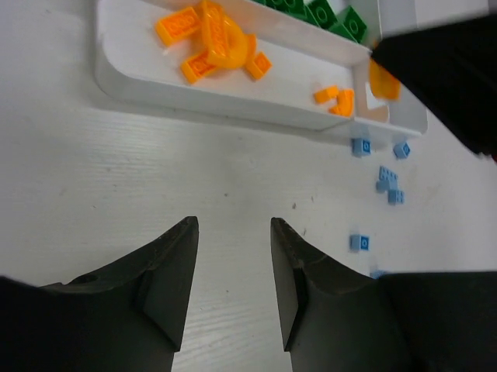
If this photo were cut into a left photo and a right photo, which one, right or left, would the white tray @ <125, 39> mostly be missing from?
right

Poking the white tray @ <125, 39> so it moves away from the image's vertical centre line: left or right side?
right

